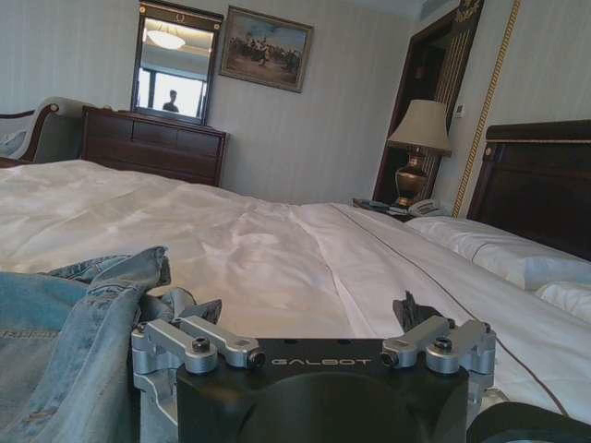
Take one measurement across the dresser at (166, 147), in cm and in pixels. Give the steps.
Actual span ≈ 114.9 cm
Edge pixels: (83, 133), (222, 158)
Apparent span = sqrt((222 - 83)^2 + (158 - 133)^2) = 141 px
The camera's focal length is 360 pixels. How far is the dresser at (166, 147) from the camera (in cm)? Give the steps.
Distance from the camera = focal length * actual span / apparent span = 360 * 114.9 / 141 = 293.4 cm
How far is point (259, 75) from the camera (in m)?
3.44
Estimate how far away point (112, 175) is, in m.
1.42
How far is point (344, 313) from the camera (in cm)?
63.2
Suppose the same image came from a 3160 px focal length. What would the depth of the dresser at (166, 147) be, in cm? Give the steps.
Distance from the camera = focal length * actual span / apparent span = 3160 * 114.9 / 141 = 2575.1 cm
